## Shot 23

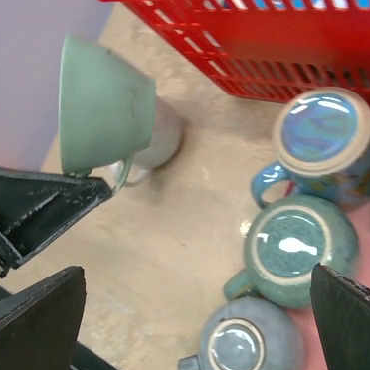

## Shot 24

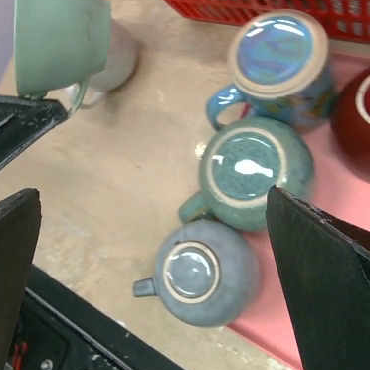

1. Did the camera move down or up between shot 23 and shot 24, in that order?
down
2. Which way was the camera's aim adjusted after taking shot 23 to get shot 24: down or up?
down
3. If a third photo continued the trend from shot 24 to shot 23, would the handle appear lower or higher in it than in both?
lower
